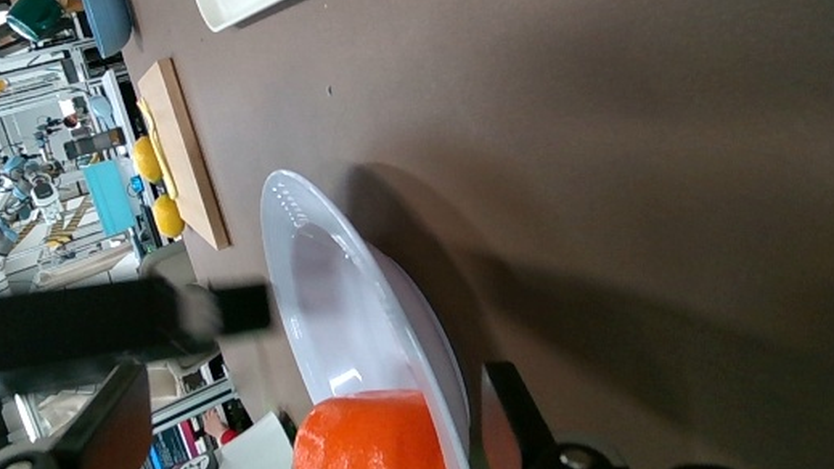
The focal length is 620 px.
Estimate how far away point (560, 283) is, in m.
0.192
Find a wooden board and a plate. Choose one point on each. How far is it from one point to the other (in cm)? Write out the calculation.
Wooden board: pixel (158, 84), depth ≈ 78.4 cm
Plate: pixel (362, 328), depth ≈ 35.7 cm
Gap in the image plane ≈ 31.5 cm
Depth gap = 78.4 − 35.7 = 42.7 cm
Total distance = √(gap in the image plane² + depth gap²) = √(31.5² + 42.7²) = 53.1 cm
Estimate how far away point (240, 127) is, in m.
0.516
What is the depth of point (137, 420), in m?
0.143
